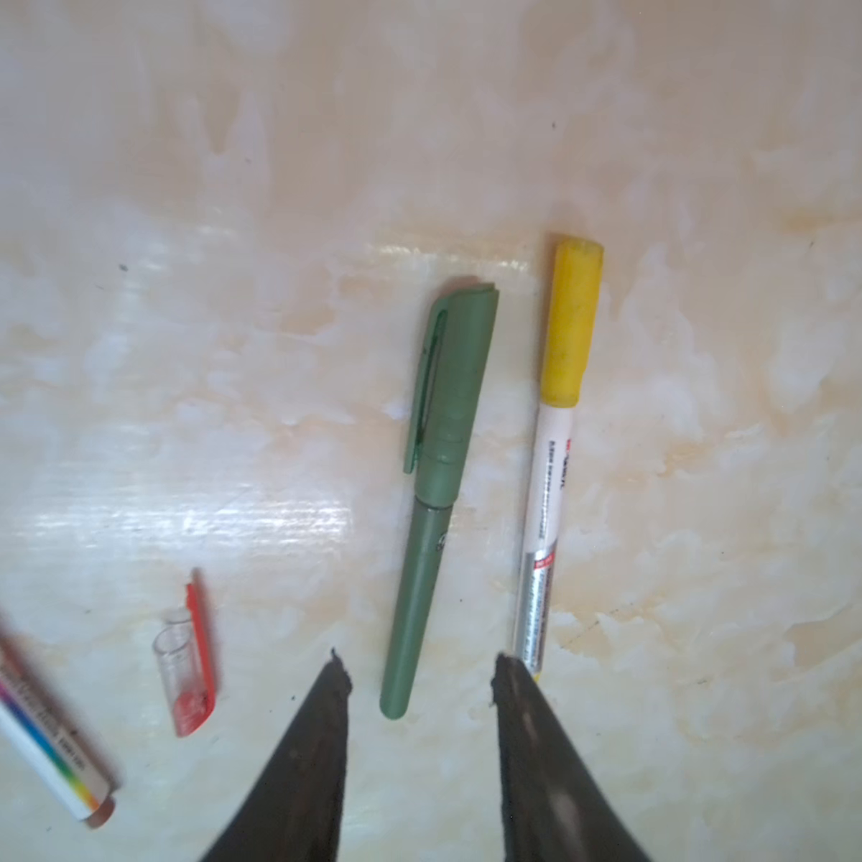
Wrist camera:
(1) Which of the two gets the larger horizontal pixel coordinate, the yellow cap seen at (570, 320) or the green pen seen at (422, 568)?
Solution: the yellow cap
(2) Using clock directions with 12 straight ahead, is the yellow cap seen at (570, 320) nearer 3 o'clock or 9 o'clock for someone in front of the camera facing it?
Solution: 9 o'clock
